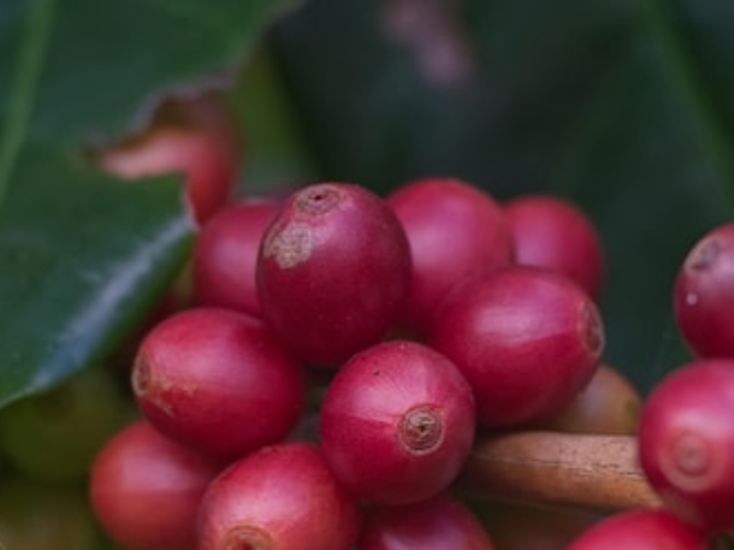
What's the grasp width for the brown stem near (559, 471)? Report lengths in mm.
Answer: 6 millimetres
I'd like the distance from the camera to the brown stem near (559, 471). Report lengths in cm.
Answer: It's roughly 23.1 centimetres from the lens.
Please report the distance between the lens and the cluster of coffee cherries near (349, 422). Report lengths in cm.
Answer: It's about 22.5 centimetres away.
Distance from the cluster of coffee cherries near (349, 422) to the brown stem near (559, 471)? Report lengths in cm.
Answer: approx 2.0 centimetres
